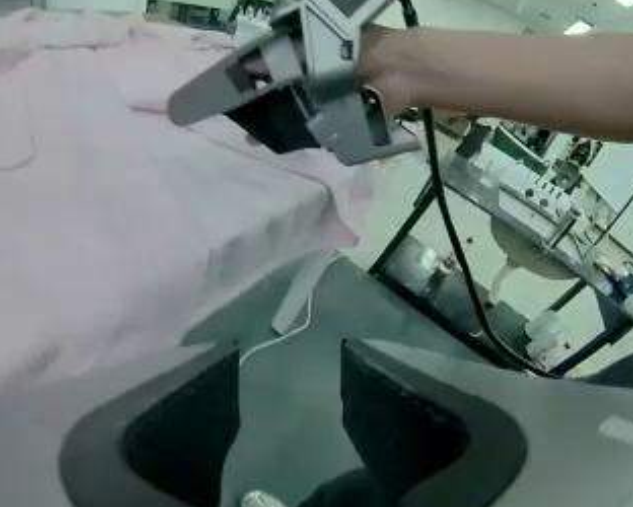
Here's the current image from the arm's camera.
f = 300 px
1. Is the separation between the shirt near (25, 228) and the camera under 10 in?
Yes
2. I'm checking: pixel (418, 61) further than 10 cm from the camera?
Yes
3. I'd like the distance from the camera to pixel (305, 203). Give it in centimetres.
28.7 cm
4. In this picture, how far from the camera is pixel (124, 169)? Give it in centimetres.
21.1 cm
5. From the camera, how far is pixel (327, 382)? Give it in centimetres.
104.3 cm
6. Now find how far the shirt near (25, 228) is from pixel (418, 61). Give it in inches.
10.9 in
